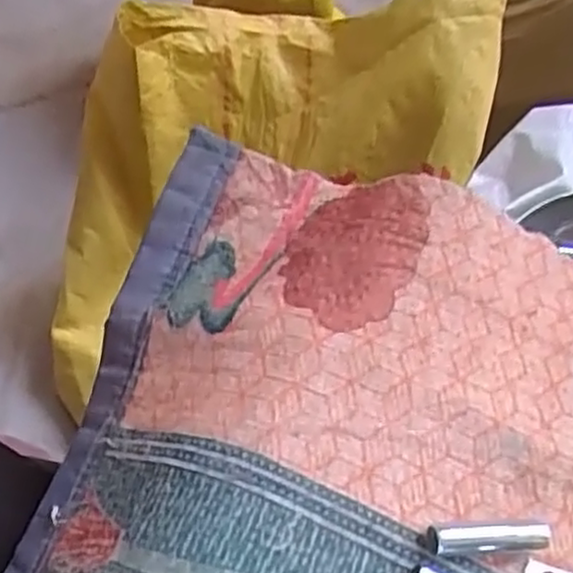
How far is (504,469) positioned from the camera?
29.0 centimetres

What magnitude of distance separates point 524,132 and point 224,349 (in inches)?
15.72

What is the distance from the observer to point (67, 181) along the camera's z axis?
0.85 metres

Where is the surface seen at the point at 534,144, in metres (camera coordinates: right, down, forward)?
(0.185, -0.105, 0.605)

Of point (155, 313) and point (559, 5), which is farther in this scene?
point (559, 5)

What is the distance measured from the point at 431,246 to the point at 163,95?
0.37 m

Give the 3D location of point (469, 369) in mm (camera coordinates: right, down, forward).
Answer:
(72, 33, 304)

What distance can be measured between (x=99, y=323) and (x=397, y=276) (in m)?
0.46

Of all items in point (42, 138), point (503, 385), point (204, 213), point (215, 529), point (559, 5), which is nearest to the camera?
point (215, 529)

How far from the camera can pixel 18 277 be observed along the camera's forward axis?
813 millimetres

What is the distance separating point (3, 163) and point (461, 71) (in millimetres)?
506

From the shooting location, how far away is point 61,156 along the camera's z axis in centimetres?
84.9

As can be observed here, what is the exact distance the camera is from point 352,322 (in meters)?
0.31

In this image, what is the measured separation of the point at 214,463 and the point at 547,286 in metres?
0.17

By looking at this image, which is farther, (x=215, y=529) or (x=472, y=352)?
(x=472, y=352)

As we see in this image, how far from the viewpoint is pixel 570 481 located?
0.29 meters

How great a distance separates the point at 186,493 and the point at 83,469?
65 millimetres

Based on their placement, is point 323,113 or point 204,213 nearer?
point 204,213

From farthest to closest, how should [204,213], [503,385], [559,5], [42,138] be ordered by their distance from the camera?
[42,138] → [559,5] → [204,213] → [503,385]

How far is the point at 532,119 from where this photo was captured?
0.64 metres

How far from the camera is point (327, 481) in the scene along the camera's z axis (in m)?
0.27

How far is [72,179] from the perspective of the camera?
85.3 centimetres

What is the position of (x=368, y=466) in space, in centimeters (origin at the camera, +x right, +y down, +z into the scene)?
(3.1, 6.8, 28.0)
